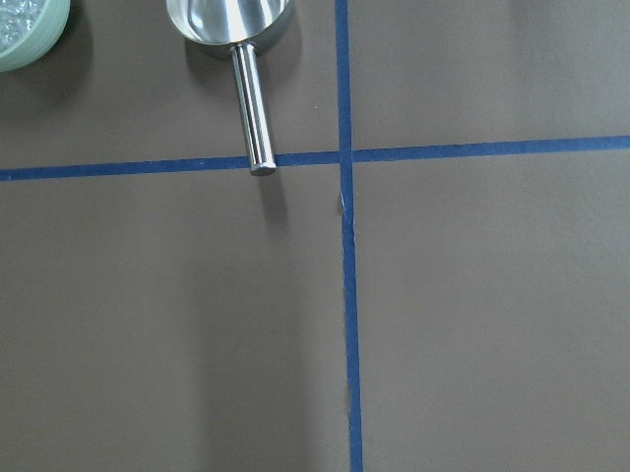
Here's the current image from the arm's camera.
Prompt: how far the spot at pixel <331, 412> from the spot at pixel <558, 178>
(in mm)
Response: 257 millimetres

Prompt: How far away from the viewer does the spot at pixel <574, 50> sit? (in mm)
Response: 355 millimetres

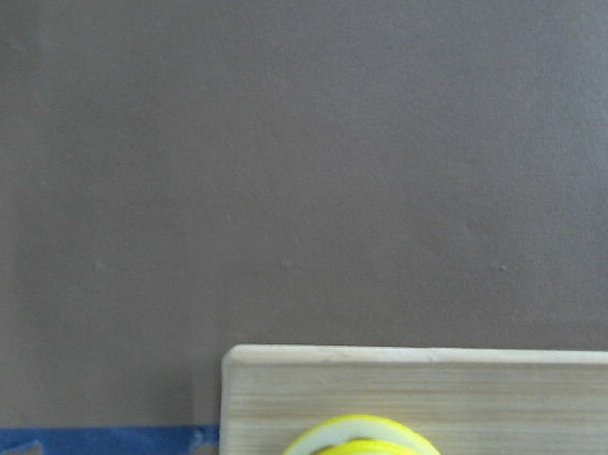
Prompt: how far the spot at pixel <159, 104> from the spot at pixel <217, 317>
(in mm)
Response: 81 millimetres

Prompt: How far away from the viewer does the spot at pixel <217, 317> sit? (in mm)
Response: 178 millimetres

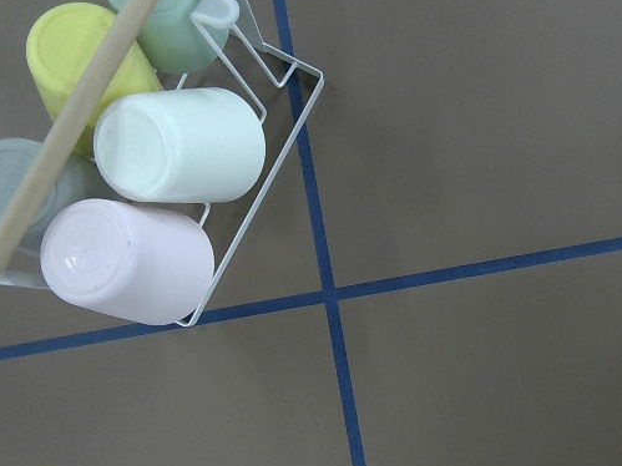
Prompt: how far the spot at pixel <171, 34> from the spot at pixel <34, 278>
(in mm)
Response: 163 millimetres

Prompt: How far away from the viewer does the spot at pixel <294, 23> sit? (in mm)
Response: 486 millimetres

